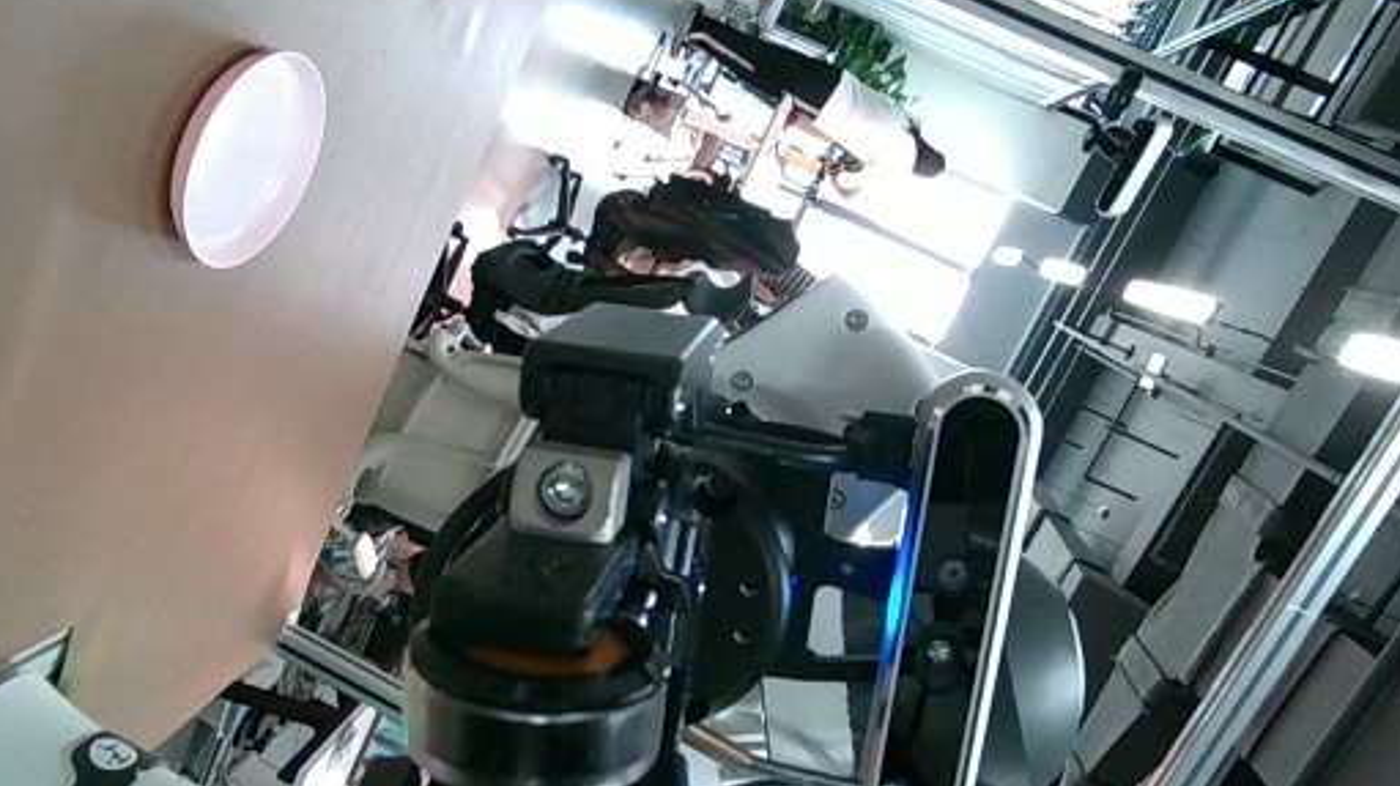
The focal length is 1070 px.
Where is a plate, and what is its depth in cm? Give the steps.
Pixel: (250, 141)
Edges: (211, 263), (281, 53)
Size in the image = √((281 − 211)² + (263 − 53)²) = 221 px
True size ≈ 17.5 cm
Distance = focal length × true size ÷ size in the image = 1070 × 17.5 ÷ 221 = 84.7 cm
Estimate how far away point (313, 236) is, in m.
1.046
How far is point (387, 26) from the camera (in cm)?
98.4
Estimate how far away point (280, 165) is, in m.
0.896
